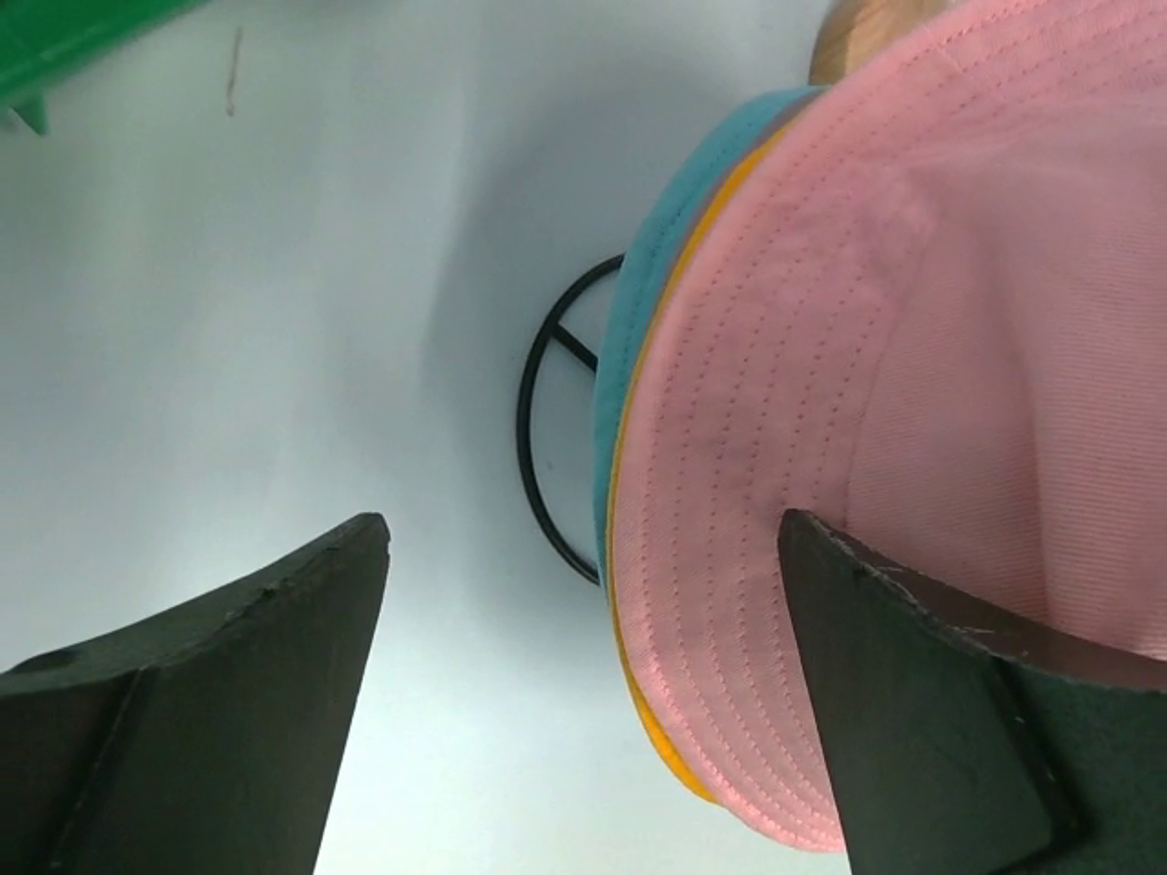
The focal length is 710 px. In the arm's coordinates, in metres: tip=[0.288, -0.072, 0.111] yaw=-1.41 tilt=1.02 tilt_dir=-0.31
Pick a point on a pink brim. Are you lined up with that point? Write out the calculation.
Pink brim: at (803, 493)
Where the gripper would land if lowered straight down: (578, 516)
Gap right in the image ≈ 0.031 m
Gap up in the image ≈ 0.005 m
Image right, in the arm's axes = (cos(yaw), sin(yaw)) = (cos(-1.41), sin(-1.41)) = (0.160, -0.987)
Image up, in the arm's axes = (-sin(yaw), cos(yaw)) = (0.987, 0.160)
Move = gap right × image right + gap up × image up = 0.031 × (0.160, -0.987) + 0.005 × (0.987, 0.160) = (0.010, -0.030) m
Goal = tip + move = (0.288, -0.072) + (0.010, -0.030) = (0.298, -0.102) m
Distance to move = √(0.010² + (-0.030)²) = 0.032 m
Lined up (within 0.02 m)? 0.032 ≥ 0.02, so no
